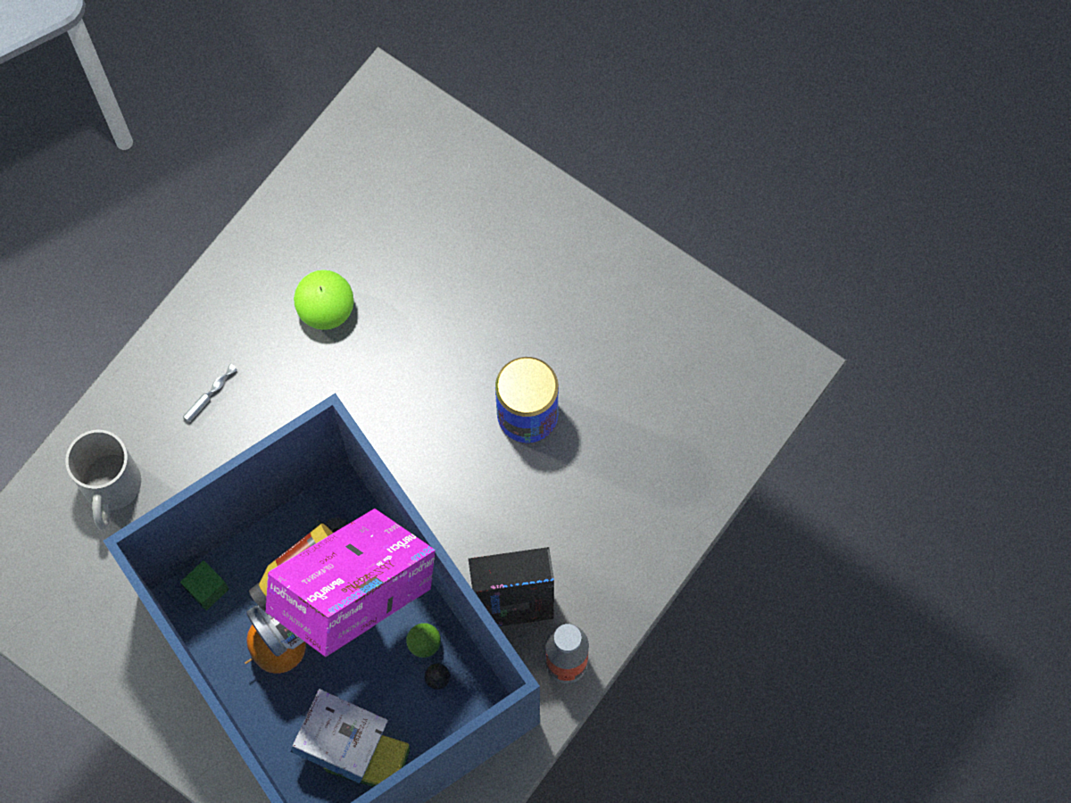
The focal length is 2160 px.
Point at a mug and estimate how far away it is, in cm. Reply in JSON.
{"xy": [103, 473], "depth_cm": 259.1}
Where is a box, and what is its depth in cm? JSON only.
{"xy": [339, 736], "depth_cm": 242.7}
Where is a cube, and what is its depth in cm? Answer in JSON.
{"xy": [204, 585], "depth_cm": 251.0}
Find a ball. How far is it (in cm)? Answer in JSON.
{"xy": [423, 640], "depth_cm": 248.5}
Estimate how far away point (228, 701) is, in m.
2.503
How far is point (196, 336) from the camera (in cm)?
265.1
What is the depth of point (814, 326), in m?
3.540
